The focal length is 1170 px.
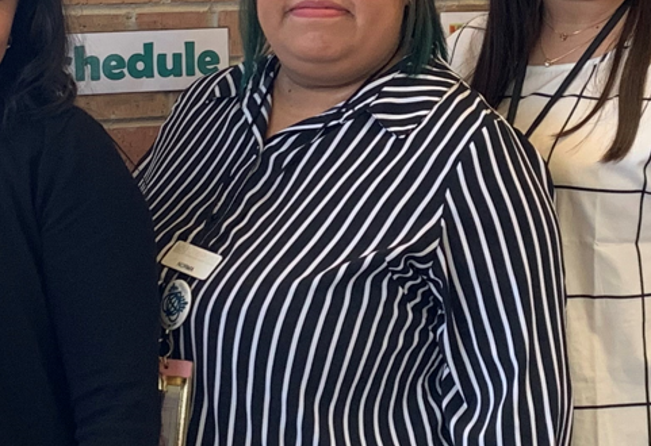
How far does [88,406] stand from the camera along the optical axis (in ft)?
4.64

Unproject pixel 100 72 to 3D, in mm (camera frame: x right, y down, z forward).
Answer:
(-429, -289, 2242)

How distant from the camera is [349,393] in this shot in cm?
146

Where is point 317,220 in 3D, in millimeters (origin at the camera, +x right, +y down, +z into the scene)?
(-10, -3, 1480)

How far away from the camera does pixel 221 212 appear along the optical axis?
62.4 inches

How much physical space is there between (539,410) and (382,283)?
25 centimetres

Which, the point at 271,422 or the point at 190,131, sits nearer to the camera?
the point at 271,422

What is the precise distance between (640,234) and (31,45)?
869 millimetres

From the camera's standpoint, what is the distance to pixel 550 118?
1.72m

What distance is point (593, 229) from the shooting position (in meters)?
1.64

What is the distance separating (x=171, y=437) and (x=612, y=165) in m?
0.70

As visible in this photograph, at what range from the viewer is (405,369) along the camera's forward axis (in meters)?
1.50

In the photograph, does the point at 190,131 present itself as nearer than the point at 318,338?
No

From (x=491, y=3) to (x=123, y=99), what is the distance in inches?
30.8

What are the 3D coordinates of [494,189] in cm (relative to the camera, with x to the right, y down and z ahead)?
(21, -4, 144)

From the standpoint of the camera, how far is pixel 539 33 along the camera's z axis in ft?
6.01

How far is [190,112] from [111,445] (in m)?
0.58

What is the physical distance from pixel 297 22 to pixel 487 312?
45 cm

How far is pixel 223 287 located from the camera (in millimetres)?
1471

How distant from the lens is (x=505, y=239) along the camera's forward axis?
1.43 metres
